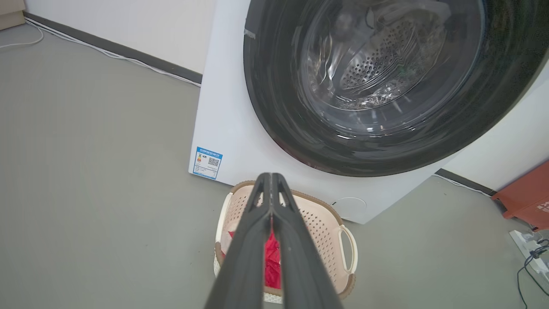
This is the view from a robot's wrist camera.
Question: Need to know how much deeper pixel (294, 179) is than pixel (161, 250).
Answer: around 125 mm

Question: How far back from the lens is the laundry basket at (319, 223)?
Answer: around 563 mm

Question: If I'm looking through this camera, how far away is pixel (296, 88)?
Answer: around 419 mm

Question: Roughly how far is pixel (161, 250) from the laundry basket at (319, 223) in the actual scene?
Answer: around 389 mm

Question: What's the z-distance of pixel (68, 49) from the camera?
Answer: around 852 mm

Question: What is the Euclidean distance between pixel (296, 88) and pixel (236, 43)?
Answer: around 138 mm

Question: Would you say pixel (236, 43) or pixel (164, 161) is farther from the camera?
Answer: pixel (164, 161)

